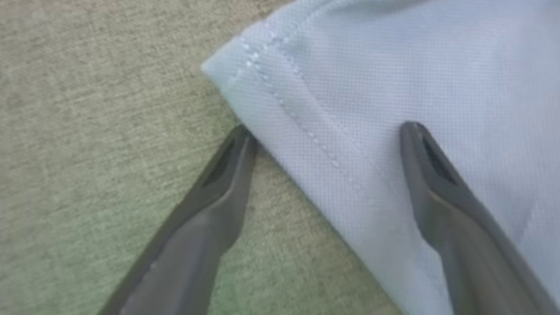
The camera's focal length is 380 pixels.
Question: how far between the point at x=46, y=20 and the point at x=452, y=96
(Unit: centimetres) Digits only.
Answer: 10.7

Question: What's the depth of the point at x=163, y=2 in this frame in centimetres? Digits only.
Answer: 9.1

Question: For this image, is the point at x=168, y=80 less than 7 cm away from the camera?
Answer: No.

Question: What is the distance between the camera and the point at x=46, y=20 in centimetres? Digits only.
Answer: 9.3

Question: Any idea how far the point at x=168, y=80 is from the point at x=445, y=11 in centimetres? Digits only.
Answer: 7.5

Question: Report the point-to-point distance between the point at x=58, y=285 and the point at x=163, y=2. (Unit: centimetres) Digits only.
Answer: 7.1

